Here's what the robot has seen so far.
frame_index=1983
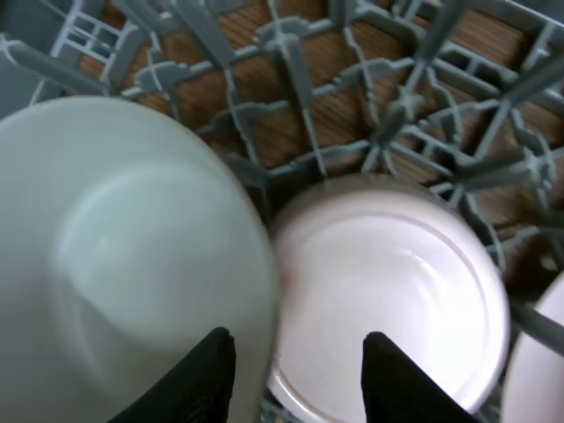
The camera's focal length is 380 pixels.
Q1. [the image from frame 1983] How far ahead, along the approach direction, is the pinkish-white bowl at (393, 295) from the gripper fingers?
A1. 4.3 centimeters

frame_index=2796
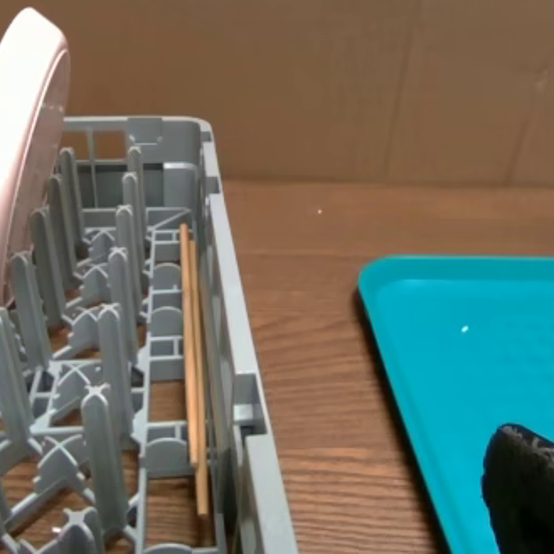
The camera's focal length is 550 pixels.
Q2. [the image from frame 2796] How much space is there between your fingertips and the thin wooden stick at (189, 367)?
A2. 22.3 centimeters

